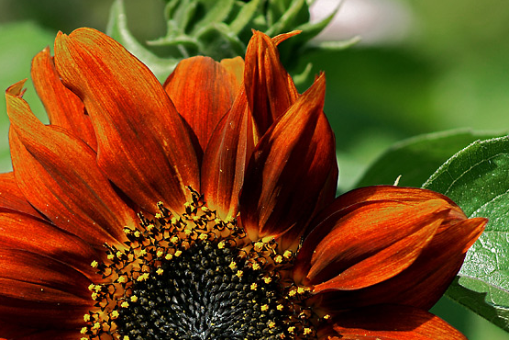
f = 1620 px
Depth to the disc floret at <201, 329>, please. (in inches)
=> About 12.4 inches.
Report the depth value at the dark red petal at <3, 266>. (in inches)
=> About 11.6 inches from the camera.
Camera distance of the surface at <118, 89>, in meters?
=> Its depth is about 0.293 meters.
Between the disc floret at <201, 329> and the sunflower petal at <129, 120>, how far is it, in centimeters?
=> Roughly 4.5 centimeters in a straight line.
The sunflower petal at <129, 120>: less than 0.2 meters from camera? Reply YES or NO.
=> NO
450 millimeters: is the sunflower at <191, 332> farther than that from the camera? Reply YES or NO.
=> NO
